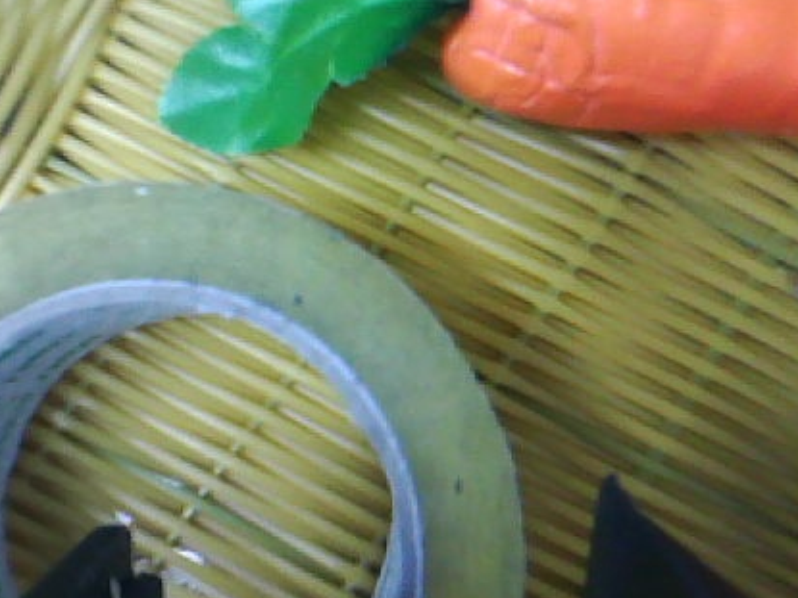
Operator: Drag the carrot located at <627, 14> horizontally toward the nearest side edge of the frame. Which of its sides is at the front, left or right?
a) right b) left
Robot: a
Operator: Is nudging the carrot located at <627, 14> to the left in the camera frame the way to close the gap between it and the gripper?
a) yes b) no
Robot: a
